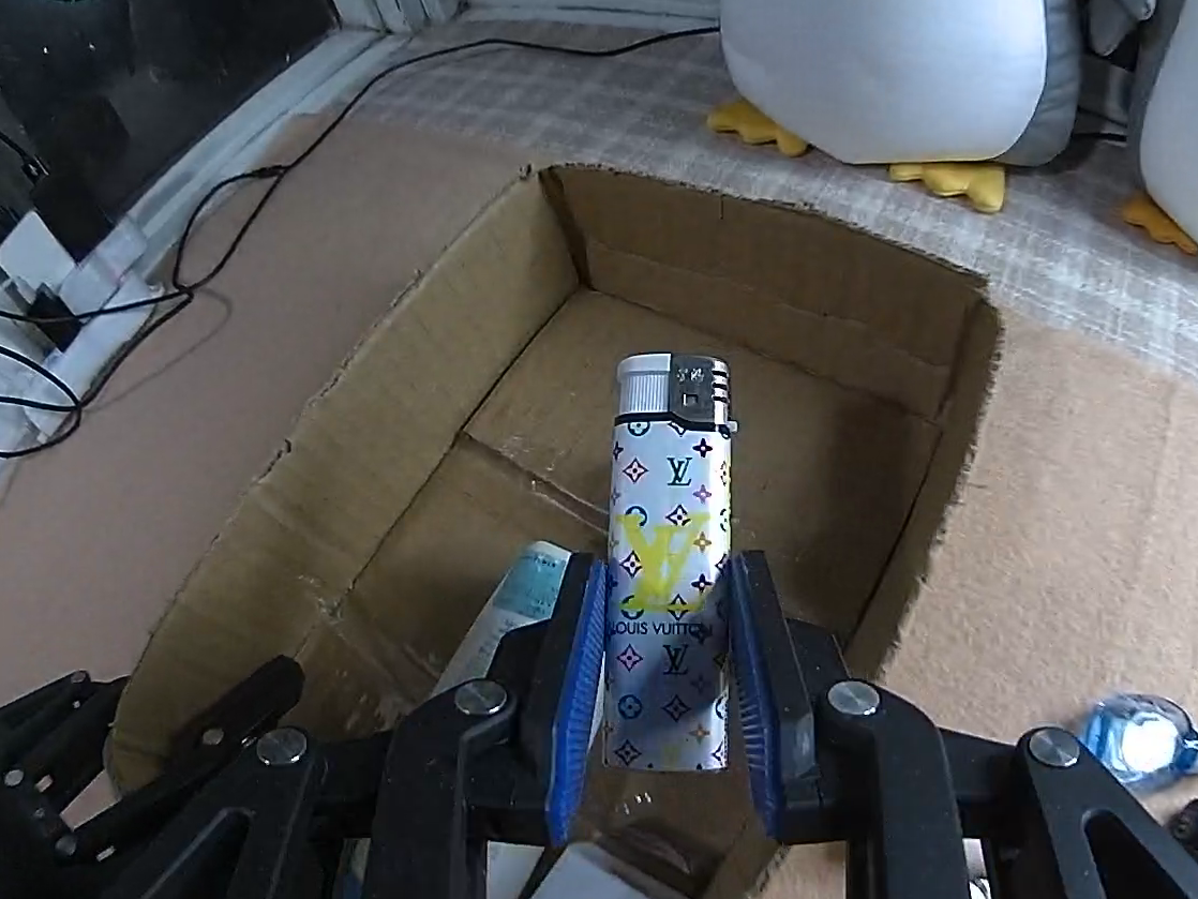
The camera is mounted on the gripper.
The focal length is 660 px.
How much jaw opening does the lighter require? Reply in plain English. About 2.1 cm, judging by the image.
